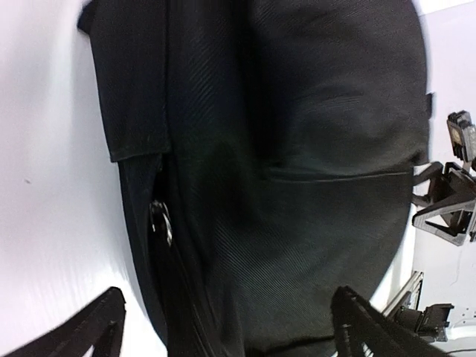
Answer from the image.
Q1. What is the distance between the camera and the bag near (265,122) in centimetres? Tell me briefly.
A1. Roughly 13.4cm from the viewpoint.

Q2. Before grasping, in my camera's picture, do I need to go up or down to point straight at the bag near (265,122)? Answer in a sentence.
A2. The answer is up.

Q3. Is the bag near (265,122) on the left or right of the gripper as seen in the photo? Answer in a sentence.
A3. Pretty sure it's right.

